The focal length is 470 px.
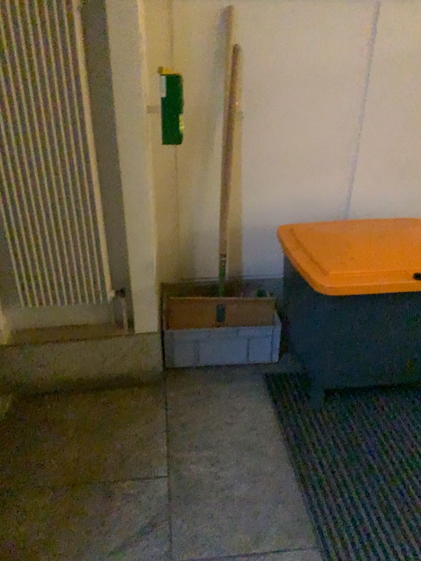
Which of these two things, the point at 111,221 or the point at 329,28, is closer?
the point at 111,221

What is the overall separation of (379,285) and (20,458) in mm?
1553

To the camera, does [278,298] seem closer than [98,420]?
No

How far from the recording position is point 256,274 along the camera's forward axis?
2.58 meters

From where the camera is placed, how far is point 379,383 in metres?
2.13

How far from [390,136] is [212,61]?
0.96 metres

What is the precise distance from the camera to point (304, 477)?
1.77 m

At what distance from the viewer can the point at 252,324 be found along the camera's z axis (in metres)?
2.32

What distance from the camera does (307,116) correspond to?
2.23 metres

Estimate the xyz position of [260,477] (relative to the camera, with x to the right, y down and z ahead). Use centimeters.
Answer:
(19, 77, 176)

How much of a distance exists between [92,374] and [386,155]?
181 centimetres

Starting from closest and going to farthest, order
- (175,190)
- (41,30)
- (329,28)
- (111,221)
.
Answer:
(41,30) → (111,221) → (329,28) → (175,190)

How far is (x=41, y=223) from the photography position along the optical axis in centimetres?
188

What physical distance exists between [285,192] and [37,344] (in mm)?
1414

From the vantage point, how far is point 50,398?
2.14 m

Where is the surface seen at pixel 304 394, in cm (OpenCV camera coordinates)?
(45, 56, 218)

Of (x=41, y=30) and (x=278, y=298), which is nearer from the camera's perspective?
(x=41, y=30)

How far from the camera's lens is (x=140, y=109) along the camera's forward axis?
1.78 meters

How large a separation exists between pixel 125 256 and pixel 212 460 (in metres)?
0.91

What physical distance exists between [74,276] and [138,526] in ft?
3.32

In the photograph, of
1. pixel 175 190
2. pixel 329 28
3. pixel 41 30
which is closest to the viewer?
pixel 41 30

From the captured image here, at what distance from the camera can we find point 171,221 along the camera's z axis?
8.02 ft

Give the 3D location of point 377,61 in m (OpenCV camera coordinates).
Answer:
(0.77, -0.98, 2.15)
